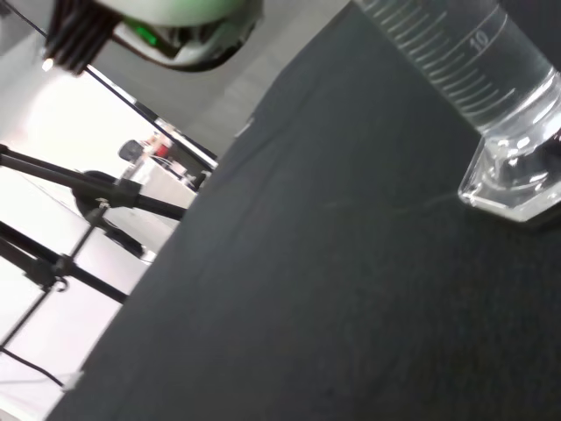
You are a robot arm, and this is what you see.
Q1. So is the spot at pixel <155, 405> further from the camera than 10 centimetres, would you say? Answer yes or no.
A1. Yes.

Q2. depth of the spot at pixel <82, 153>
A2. Roughly 460.5 centimetres.

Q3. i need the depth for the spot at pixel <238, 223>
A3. Roughly 42.3 centimetres.

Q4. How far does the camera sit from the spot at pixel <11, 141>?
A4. Roughly 431.9 centimetres.

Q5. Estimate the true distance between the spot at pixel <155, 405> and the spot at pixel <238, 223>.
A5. Roughly 16.4 centimetres.

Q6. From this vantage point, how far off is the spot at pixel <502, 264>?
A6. Roughly 14.7 centimetres.

